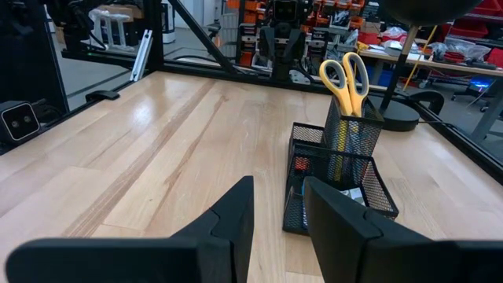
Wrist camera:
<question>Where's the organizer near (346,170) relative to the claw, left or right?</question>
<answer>right</answer>
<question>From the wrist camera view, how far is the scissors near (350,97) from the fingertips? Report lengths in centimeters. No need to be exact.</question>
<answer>about 25 cm</answer>
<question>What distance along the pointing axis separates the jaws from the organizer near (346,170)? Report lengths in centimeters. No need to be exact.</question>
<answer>about 20 cm</answer>
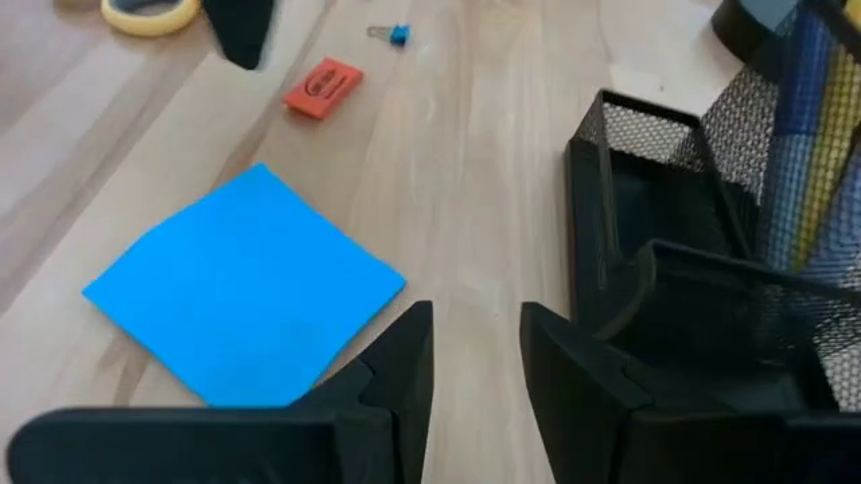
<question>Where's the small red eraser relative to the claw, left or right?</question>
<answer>left</answer>
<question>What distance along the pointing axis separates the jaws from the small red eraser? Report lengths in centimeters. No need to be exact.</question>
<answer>about 13 cm</answer>
